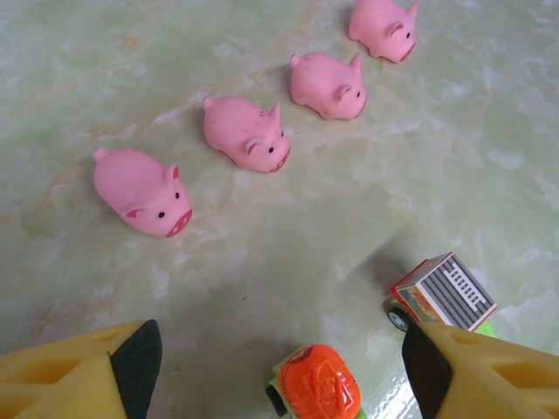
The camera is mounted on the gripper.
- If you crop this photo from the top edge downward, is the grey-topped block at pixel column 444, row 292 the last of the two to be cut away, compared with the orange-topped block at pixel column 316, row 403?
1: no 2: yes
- 1
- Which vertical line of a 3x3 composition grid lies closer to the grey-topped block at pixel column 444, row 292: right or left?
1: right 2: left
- 1
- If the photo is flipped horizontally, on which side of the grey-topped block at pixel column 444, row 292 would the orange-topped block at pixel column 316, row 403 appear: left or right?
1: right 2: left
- 1
